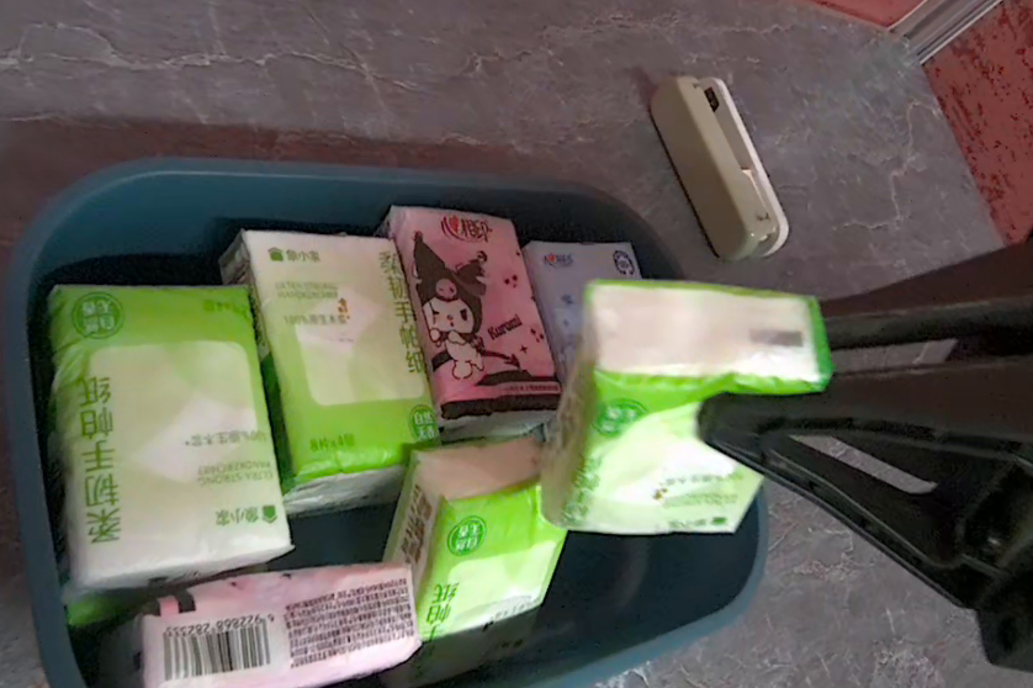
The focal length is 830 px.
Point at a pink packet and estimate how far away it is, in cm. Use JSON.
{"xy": [462, 262], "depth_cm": 28.8}
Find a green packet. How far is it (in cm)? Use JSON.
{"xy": [677, 344], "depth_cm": 17.7}
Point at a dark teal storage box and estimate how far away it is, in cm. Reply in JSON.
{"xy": [142, 226], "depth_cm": 24.1}
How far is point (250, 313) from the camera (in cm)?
23.9
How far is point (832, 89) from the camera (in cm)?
62.5
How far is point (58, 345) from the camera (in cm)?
21.0
